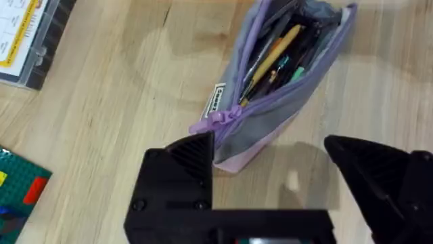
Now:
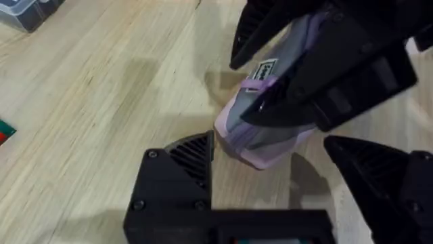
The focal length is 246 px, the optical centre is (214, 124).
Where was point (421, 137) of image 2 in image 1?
[398, 111]
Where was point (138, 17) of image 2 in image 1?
[115, 51]
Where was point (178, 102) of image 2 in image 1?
[161, 124]
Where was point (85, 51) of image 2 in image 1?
[81, 96]
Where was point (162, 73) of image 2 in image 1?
[144, 101]
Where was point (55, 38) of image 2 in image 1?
[58, 91]
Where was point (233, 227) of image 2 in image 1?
on the gripper
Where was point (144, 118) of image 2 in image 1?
[137, 145]
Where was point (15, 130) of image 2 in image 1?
[51, 173]
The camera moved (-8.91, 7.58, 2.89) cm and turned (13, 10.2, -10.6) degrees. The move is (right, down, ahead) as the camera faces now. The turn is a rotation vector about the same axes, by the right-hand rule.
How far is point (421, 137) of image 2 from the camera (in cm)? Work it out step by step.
In image 1: (398, 111)
Lens distortion: small
With the camera's turn undone = (398, 111) rotated by (-13, -10.2, 10.6) degrees = (336, 193)
Disparity in x = 336 - 421 = -85 px
Pixels from centre = 336 - 214 = 122 px
Depth = (focal length * move right - pixels from centre * move ahead) / disparity = (246 * (-8.91) - 122 * 2.89) / (-85) = (-2191.86 - 352.58) / (-85) = -2544.44 / (-85) = 29.9 cm
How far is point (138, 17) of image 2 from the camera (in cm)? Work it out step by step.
In image 1: (115, 51)
Lens distortion: small
With the camera's turn undone = (115, 51) rotated by (-13, -10.2, 10.6) degrees = (78, 84)
Disparity in y = 84 - 17 = 67 px
Pixels from centre = 84 - 124 = -40 px
Depth = (focal length * move down - pixels from centre * move ahead) / disparity = (246 * 7.58 - (-40) * 2.89) / 67 = (1864.68 - (-115.6)) / 67 = 1980.28 / 67 = 29.6 cm
